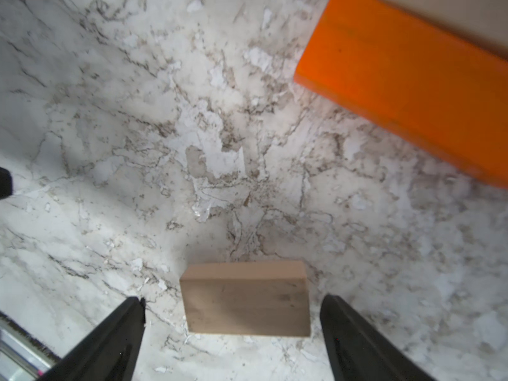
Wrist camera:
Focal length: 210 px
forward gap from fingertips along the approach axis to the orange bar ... 1.8 centimetres
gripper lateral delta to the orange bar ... 6.0 centimetres right
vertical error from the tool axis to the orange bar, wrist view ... 8.8 centimetres up
